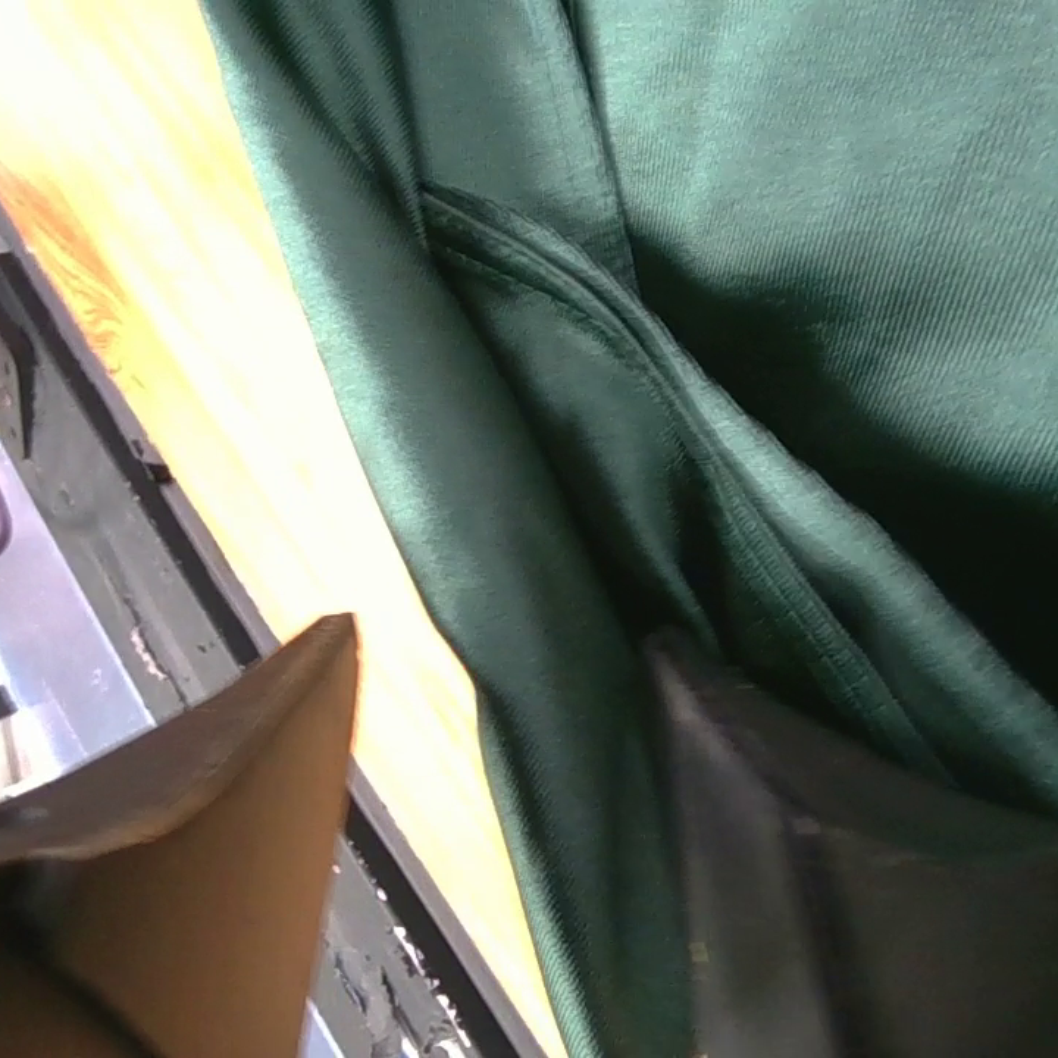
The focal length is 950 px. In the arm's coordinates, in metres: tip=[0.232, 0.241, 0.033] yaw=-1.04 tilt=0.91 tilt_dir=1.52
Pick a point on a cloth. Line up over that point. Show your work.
Cloth: at (891, 321)
Where the gripper would land: (572, 602)
Offset right in the image ≈ 0.046 m
Offset up in the image ≈ 0.054 m
Image right, in the arm's axes = (cos(yaw), sin(yaw)) = (cos(-1.04), sin(-1.04)) = (0.506, -0.862)
Image up, in the arm's axes = (-sin(yaw), cos(yaw)) = (0.862, 0.506)
Move = offset right × image right + offset up × image up = 0.046 × (0.506, -0.862) + 0.054 × (0.862, 0.506) = (0.070, -0.012) m
Goal = tip + move = (0.232, 0.241) + (0.070, -0.012) = (0.302, 0.229) m
Length of the move = √(0.070² + (-0.012)²) = 0.071 m
Lined up to begin with (within 0.02 m)? 0.071 ≥ 0.02, so no
